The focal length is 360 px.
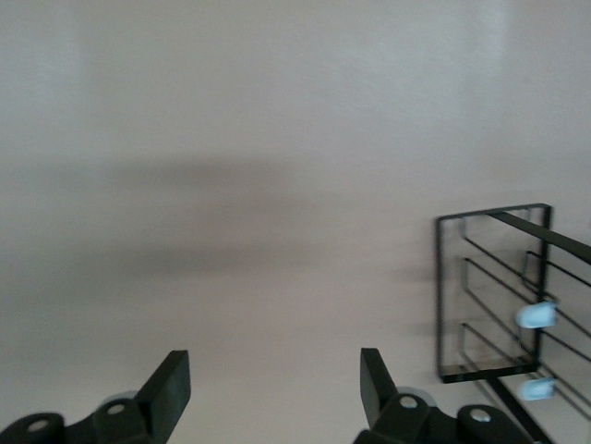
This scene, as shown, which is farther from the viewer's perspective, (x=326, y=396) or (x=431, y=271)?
(x=326, y=396)

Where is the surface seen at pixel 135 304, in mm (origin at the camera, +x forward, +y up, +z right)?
(428, -95, -196)

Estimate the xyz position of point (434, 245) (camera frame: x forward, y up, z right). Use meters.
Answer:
(0.423, -0.023, 0.161)

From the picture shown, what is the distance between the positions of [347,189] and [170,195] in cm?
19.6

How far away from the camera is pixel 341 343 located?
1.495ft

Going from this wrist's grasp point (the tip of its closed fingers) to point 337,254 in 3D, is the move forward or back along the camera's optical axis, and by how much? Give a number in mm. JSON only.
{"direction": "forward", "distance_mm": 257}

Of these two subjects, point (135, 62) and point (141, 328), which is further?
point (141, 328)

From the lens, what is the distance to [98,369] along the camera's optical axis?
45.2 cm

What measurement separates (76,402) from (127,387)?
0.240 ft

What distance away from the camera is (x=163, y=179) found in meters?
0.387

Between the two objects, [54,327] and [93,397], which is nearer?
[54,327]

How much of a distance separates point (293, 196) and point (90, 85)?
23.5 centimetres

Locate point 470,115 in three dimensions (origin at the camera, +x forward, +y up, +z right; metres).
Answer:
(0.382, 0.119, 0.185)

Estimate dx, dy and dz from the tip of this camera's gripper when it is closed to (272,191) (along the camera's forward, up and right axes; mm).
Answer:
(232, 100, -18)

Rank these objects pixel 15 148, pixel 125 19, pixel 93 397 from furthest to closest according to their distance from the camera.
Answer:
pixel 93 397
pixel 15 148
pixel 125 19

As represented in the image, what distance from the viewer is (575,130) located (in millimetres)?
391

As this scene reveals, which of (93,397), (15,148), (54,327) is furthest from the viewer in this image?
(93,397)

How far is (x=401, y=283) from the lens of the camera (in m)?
0.435

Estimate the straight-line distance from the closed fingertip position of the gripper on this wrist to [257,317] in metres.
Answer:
0.283

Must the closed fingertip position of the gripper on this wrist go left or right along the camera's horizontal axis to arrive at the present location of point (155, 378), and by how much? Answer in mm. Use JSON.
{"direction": "left", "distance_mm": 41}

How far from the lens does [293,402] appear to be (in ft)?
1.571

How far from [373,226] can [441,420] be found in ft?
1.030

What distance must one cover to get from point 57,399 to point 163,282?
22.5cm

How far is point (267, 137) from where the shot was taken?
38.0 centimetres

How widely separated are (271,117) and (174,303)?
246 mm

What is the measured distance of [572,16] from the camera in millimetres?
359

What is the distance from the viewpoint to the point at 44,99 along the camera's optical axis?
0.359 meters
